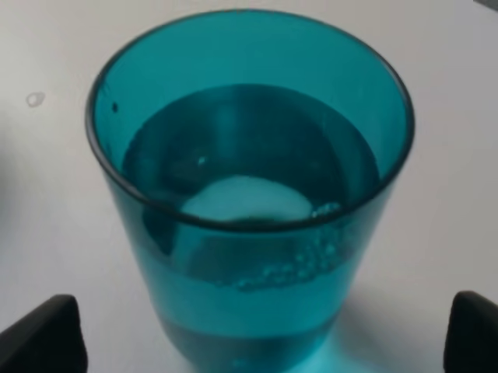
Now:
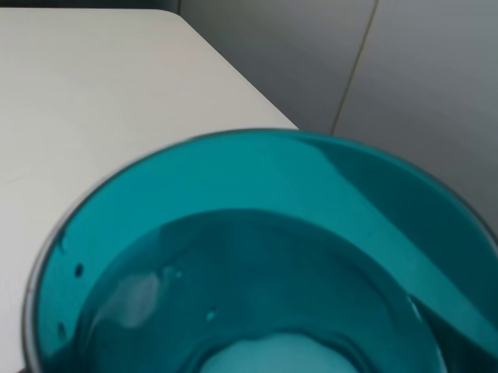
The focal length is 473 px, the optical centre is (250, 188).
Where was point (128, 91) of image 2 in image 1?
out of view
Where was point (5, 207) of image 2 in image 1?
out of view
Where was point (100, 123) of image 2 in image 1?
out of view
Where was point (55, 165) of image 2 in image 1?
out of view
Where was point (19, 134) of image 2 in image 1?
out of view
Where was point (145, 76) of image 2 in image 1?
out of view
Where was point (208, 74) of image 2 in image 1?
out of view
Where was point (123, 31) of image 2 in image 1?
out of view
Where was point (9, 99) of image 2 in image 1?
out of view
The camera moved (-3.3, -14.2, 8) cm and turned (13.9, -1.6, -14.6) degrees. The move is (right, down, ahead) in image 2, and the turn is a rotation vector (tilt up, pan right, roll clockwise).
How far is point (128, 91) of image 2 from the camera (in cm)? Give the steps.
Match in image 1: out of view, so can't triangulate
Depth by eye: about 43.6 cm
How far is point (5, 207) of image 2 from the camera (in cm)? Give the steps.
Match in image 1: out of view, so can't triangulate
Depth by eye: about 29.4 cm
